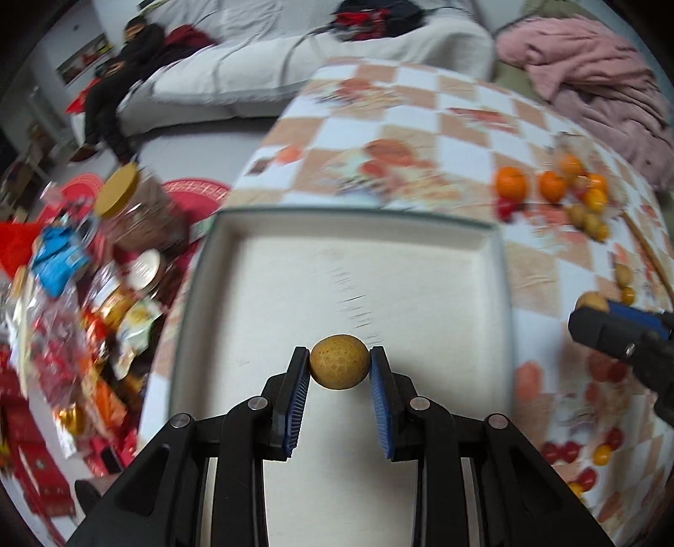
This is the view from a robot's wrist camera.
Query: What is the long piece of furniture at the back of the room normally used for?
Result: It is normally used for sitting or lounging on.
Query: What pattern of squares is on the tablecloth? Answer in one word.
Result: Checkered
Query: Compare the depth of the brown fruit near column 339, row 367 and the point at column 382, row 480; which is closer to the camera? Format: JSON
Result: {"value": "brown fruit near column 339, row 367"}
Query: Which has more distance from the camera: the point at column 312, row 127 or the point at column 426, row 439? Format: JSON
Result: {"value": "point at column 312, row 127"}
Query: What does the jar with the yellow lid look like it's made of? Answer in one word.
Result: Plastic
